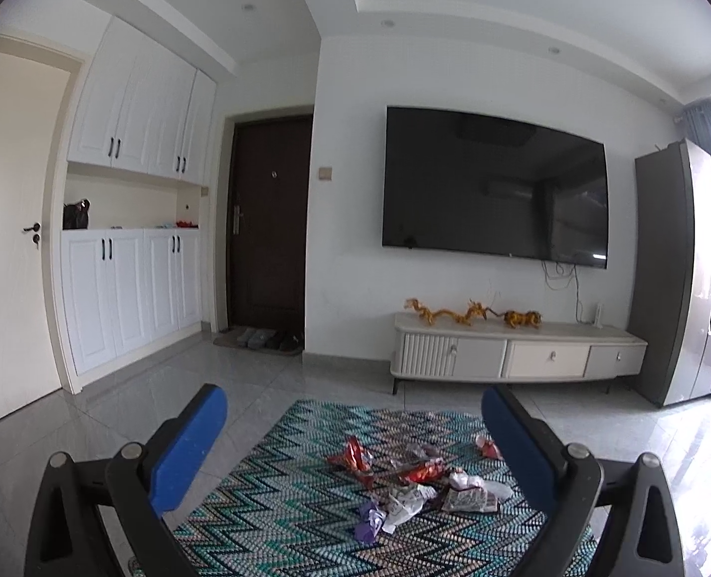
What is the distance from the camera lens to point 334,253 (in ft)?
6.211

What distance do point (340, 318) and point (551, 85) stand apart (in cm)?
227.6

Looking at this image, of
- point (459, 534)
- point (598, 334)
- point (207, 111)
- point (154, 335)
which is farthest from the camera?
point (207, 111)

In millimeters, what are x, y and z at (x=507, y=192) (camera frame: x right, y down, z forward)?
(909, -580, 1615)

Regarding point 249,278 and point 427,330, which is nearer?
point 427,330

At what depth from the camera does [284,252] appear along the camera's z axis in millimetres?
2571

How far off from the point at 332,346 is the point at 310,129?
1.831 m

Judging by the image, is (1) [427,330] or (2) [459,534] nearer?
(2) [459,534]

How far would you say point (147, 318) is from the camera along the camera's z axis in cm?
184.2

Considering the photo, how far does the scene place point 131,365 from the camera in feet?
5.382

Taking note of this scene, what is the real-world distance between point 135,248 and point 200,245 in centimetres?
79.5

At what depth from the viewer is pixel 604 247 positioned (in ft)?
5.055

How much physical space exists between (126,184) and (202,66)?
1223 millimetres

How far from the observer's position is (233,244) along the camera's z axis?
2658mm

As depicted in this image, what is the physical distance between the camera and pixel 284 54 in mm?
2075

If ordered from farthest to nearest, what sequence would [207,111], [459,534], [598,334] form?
[207,111], [598,334], [459,534]

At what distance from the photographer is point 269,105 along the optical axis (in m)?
2.218

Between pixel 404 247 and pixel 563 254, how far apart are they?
3.420 ft

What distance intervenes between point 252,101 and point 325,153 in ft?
3.751

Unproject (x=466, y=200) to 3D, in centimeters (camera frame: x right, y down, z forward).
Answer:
(65.2, -52.1, 166.2)

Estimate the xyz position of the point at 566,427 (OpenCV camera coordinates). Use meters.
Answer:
(1.101, 0.716, 1.190)

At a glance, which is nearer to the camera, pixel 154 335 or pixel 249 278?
pixel 154 335

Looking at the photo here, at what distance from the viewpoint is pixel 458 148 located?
1621 millimetres
